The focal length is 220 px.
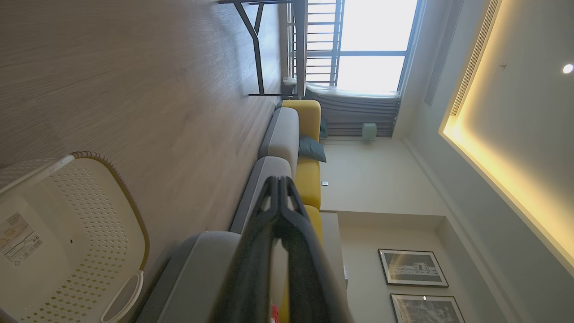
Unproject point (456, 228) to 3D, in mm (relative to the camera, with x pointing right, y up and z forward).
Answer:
(1766, -762, 2193)

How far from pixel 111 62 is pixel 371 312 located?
7.794 ft

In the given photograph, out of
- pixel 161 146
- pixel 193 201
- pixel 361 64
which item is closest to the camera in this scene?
pixel 161 146

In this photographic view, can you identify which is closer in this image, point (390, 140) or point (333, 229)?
point (333, 229)

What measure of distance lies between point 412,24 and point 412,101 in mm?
1094

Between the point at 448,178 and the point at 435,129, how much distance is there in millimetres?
706

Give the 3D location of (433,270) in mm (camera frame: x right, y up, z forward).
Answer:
(1476, -1154, 2106)

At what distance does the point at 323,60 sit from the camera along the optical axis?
3533 mm

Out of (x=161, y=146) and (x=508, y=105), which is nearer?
(x=161, y=146)

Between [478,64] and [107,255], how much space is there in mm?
3263

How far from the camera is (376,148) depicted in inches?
140.11

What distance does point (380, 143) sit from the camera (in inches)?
144.43

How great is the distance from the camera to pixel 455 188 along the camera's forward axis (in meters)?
2.430

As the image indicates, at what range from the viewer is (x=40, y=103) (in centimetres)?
39.2

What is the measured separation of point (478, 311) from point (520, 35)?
2.420 meters

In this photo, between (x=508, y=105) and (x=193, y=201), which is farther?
(x=508, y=105)

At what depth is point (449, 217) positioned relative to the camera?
231.8cm

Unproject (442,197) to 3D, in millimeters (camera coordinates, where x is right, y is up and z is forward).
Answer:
(1850, -510, 2522)

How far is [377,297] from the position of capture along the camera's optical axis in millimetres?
1944

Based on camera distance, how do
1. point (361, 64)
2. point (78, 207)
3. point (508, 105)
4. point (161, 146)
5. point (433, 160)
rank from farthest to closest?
point (361, 64)
point (433, 160)
point (508, 105)
point (161, 146)
point (78, 207)

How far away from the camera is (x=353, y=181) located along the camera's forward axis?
2.925 metres

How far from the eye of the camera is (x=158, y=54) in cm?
72.2

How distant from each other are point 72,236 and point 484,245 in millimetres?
2854
